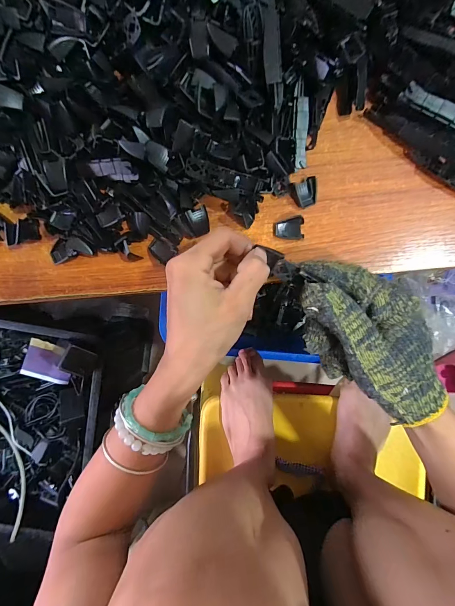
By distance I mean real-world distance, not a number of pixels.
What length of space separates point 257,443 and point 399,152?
370 millimetres

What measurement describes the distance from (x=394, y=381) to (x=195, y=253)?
159 millimetres

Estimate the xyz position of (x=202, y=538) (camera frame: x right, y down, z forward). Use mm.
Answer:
(-15, 144, 185)

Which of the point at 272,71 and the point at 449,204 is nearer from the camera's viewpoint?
the point at 272,71

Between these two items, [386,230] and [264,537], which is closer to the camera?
[264,537]

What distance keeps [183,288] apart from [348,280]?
0.12 m

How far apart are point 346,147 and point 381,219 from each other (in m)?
0.07

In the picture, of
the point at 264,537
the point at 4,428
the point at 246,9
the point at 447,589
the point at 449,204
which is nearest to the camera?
the point at 447,589

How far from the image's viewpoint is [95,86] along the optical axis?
23.3 centimetres

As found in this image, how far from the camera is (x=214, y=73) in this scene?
21.6 centimetres

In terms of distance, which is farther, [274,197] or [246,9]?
[274,197]

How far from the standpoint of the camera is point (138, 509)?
256 mm

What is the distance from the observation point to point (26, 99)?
0.23 m

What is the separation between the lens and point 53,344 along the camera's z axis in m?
0.62

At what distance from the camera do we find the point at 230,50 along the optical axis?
20.5 cm

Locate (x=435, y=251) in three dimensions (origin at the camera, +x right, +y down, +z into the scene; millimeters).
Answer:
(171, -42, 248)

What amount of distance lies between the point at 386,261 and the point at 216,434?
34.7 cm

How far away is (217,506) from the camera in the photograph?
217 mm

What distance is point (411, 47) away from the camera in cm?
21.5

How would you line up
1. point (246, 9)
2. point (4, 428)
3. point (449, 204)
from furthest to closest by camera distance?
point (4, 428) → point (449, 204) → point (246, 9)

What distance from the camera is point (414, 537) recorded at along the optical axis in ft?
0.71

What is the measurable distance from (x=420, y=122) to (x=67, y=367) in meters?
0.57

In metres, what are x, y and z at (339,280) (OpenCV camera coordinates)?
(0.080, -0.016, 0.216)
